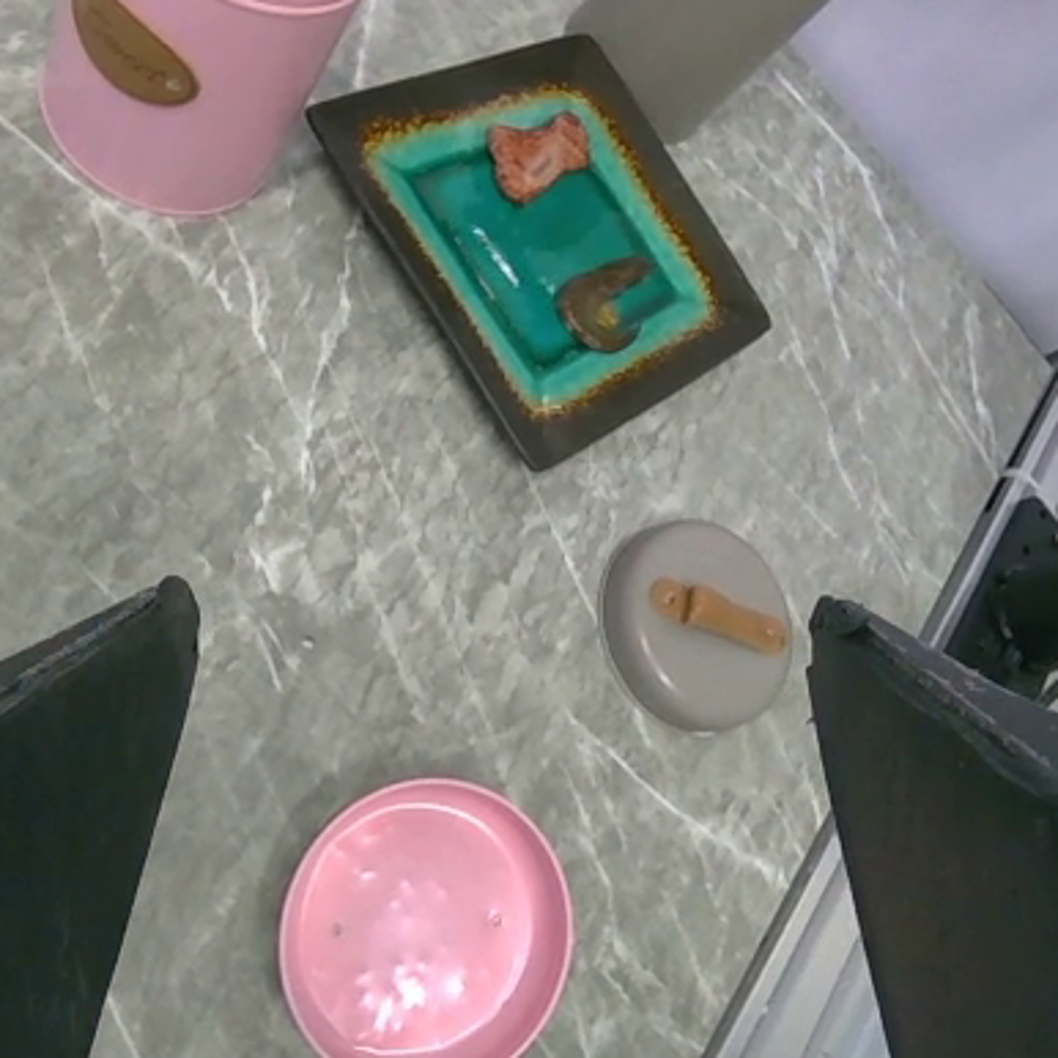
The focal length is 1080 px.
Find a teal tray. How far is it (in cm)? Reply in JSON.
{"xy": [486, 261], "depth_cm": 55.0}
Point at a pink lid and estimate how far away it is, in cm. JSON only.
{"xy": [426, 908], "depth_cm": 42.2}
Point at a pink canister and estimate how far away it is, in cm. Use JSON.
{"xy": [195, 119], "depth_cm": 42.1}
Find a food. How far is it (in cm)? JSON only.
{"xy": [535, 154], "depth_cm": 58.3}
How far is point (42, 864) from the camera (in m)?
0.11
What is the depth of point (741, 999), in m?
0.50
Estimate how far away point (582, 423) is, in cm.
53.8
